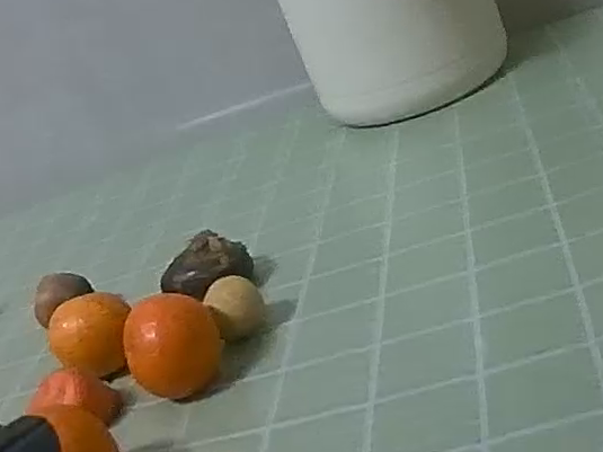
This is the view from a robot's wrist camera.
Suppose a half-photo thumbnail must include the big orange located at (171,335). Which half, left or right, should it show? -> left
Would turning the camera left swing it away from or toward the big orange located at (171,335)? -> toward
